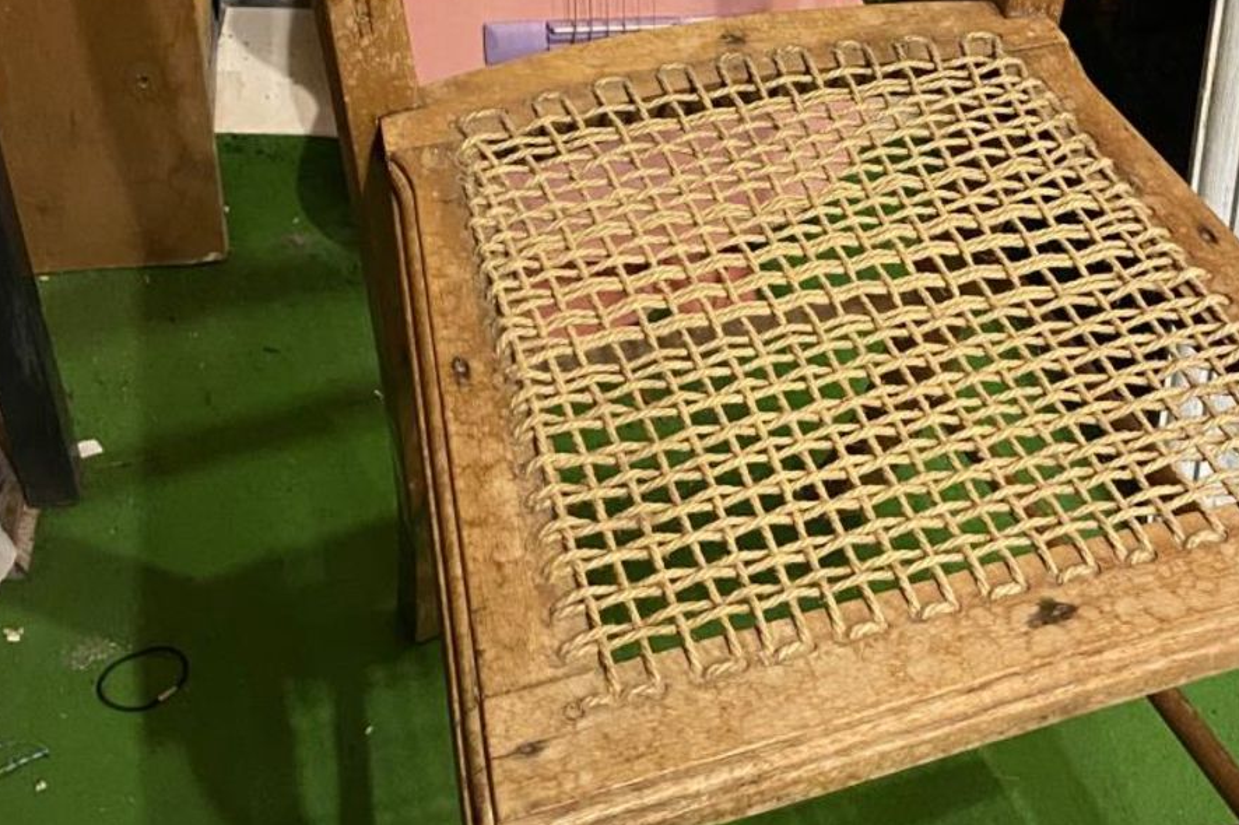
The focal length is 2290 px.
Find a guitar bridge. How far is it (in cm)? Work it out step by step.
Pixel: (562, 35)
Edges: (484, 46), (677, 16)
Size in pixels = √((677 - 484)² + (46 - 16)²) = 195 px
Real size ≈ 9.7 cm
Distance from the camera = focal length × real size / size in pixels = 2290 × 9.7 / 195 = 113.9 cm
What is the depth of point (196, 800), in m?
0.93
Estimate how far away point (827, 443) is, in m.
0.71
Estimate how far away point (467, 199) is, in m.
0.76
